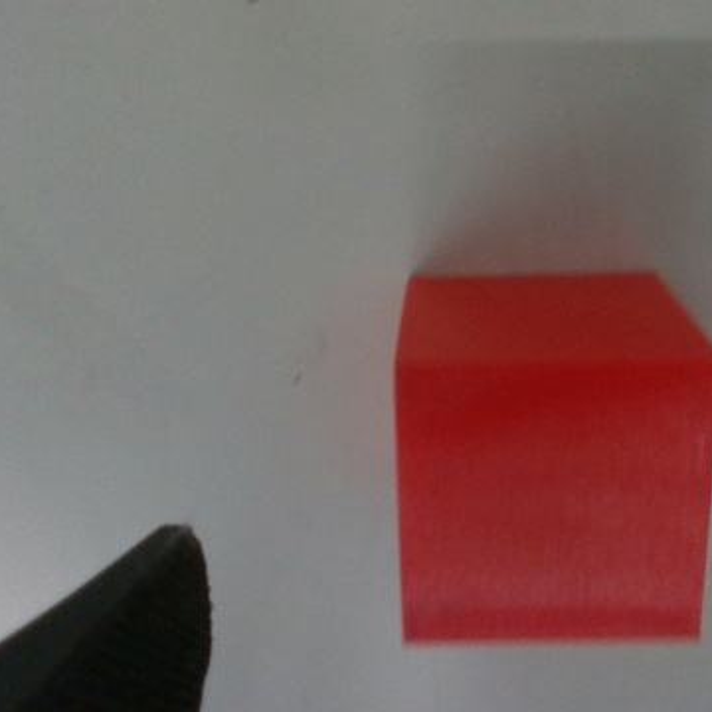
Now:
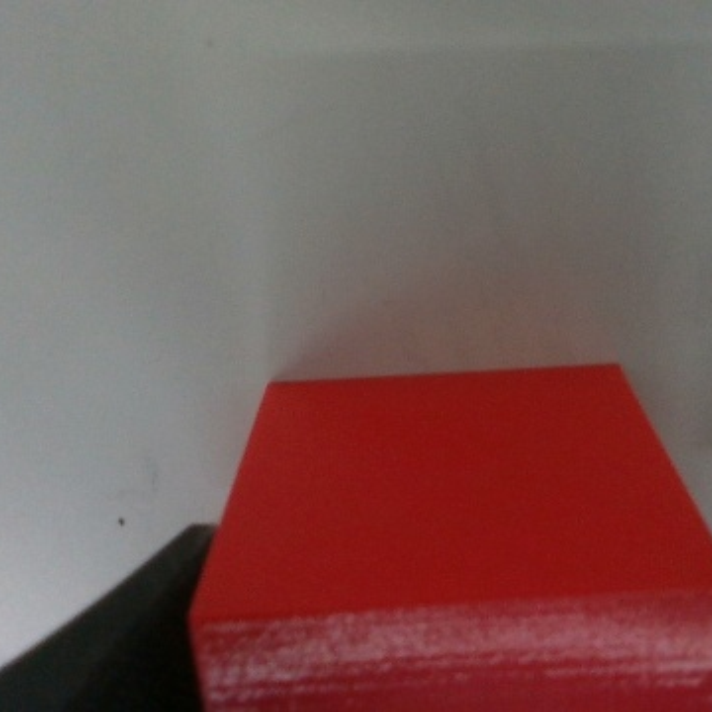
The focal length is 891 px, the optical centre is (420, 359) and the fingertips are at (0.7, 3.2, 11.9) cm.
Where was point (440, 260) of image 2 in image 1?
[533, 192]
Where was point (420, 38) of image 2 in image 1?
[532, 34]
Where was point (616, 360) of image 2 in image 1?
[654, 268]
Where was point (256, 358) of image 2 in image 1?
[401, 260]
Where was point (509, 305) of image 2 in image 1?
[580, 227]
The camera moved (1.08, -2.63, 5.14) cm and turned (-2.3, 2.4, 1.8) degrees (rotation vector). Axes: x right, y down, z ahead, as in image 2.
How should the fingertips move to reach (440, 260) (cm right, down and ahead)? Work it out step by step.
Match in image 1: (533, 192)
Lens distortion: small
With the camera's turn undone = (533, 192) rotated by (2.3, -2.4, -1.8) degrees = (490, 153)
Disparity in y = 153 − 260 = -107 px
Pixels from centre = 153 − 359 = -206 px
Depth = (focal length × move down − pixels from centre × move ahead) ÷ disparity = (891 × (-2.63) − (-206) × 5.14) ÷ (-107) = (-2343.33 − (-1058.84)) ÷ (-107) = -1284.49 ÷ (-107) = 12.0 cm
Right of the camera = (x − centre x) × depth ÷ focal length = (440 − 420) × 12.0 ÷ 891 = 0.3 cm
Down from the camera = (y − centre y) × depth ÷ focal length = (260 − 359) × 12.0 ÷ 891 = -1.3 cm
From the fingertips = (right, down, depth) − fingertips = (0.3, -1.3, 12.0) − (0.7, 3.2, 11.9) = (-0.4, -4.5, 0.1) cm
Would closing now pinch that exact spot? no
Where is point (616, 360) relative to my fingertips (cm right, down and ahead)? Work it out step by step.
Match in image 1: (654, 268)
Lens distortion: small
With the camera's turn undone = (654, 268) rotated by (2.3, -2.4, -1.8) degrees = (612, 226)
Disparity in y = 226 − 360 = -134 px
Pixels from centre = 226 − 359 = -133 px
Depth = (focal length × move down − pixels from centre × move ahead) ÷ disparity = (891 × (-2.63) − (-133) × 5.14) ÷ (-134) = (-2343.33 − (-683.62)) ÷ (-134) = -1659.71 ÷ (-134) = 12.4 cm
Right of the camera = (x − centre x) × depth ÷ focal length = (616 − 420) × 12.4 ÷ 891 = 2.7 cm
Down from the camera = (y − centre y) × depth ÷ focal length = (360 − 359) × 12.4 ÷ 891 = 0.0 cm
From the fingertips = (right, down, depth) − fingertips = (2.7, 0.0, 12.4) − (0.7, 3.2, 11.9) = (2.0, -3.2, 0.5) cm
Would closing now pinch that exact spot? no
